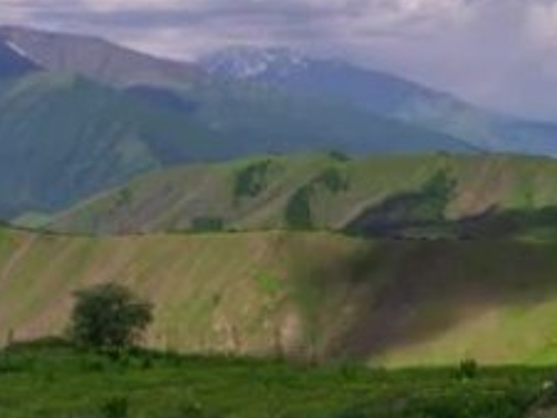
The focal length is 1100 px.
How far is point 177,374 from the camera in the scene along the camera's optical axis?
2607 inches

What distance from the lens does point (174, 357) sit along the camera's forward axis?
263 feet

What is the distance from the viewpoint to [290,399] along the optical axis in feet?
170

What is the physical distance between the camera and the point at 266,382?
59949mm

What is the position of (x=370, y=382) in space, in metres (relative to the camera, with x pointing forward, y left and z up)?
(57.33, -4.78, -8.85)

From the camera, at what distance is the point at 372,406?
135 feet

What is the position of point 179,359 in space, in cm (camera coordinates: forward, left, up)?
(7919, 638, -1020)

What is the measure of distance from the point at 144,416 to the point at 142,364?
96.2 ft

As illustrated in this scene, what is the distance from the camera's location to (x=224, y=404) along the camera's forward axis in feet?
168

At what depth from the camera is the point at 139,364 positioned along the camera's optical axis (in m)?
73.0

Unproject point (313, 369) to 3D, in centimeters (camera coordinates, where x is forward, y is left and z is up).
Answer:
(6730, -224, -953)

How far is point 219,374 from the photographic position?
6506 centimetres

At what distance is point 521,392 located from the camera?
134 feet

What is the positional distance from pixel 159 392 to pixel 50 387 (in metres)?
6.78

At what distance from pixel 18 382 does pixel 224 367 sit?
13.1 meters
